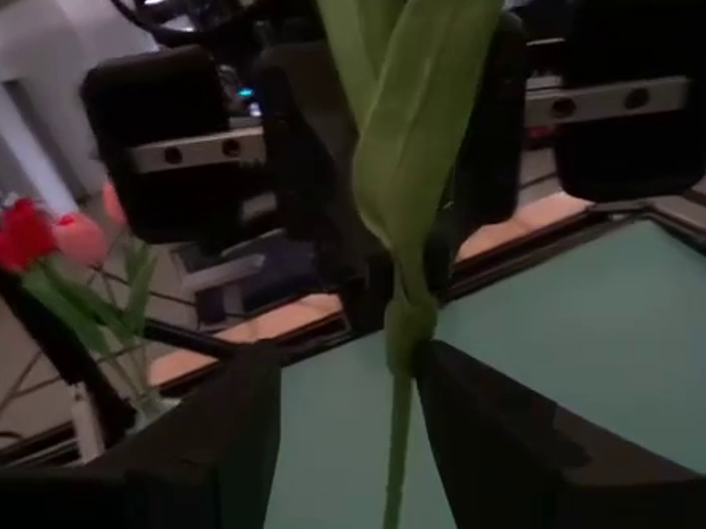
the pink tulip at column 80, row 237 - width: 4.5 cm
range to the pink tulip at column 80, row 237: 40.1 cm
